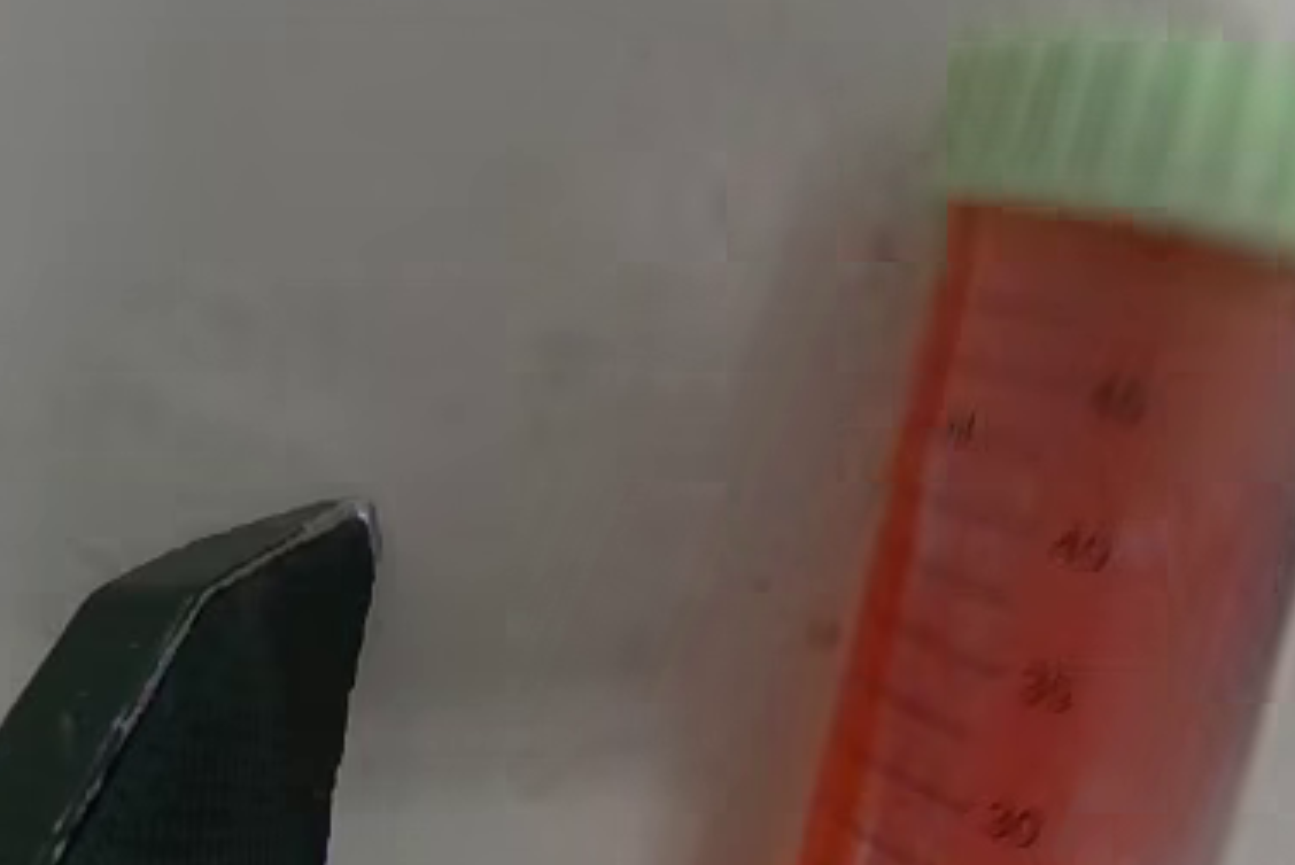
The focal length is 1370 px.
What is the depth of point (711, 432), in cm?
10.7
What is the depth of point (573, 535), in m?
0.106
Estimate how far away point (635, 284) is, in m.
0.105
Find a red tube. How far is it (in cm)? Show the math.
Location: (1038, 742)
Opposite edges: (853, 621), (1261, 707)
Span in the image = sqrt((1261 - 853)^2 + (707 - 621)^2) = 417 px
Actual span ≈ 3.0 cm
Distance from the camera = focal length * actual span / span in the image = 1370 * 3.0 / 417 = 9.9 cm
